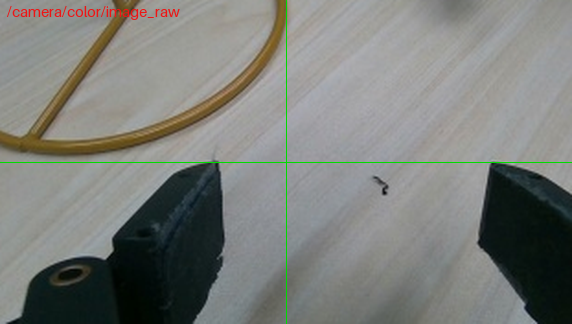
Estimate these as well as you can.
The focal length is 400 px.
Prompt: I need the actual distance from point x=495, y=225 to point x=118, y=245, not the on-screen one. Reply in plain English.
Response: The Euclidean distance from point x=495, y=225 to point x=118, y=245 measures 0.080 m.

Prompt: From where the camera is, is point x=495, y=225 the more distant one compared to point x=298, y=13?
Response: nope

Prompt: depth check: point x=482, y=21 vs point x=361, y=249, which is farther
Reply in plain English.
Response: Measured from the camera, the farther of point x=482, y=21 and point x=361, y=249 is point x=482, y=21.

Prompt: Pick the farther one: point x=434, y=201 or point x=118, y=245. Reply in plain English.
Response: From the camera's viewpoint, the farther of point x=434, y=201 and point x=118, y=245 is point x=434, y=201.

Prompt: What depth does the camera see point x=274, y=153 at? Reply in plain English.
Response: Relative to the camera, point x=274, y=153 sits at a depth of 0.156 m.

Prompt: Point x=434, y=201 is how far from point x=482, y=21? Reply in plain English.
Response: distance from point x=482, y=21 to point x=434, y=201 is roughly 0.103 m

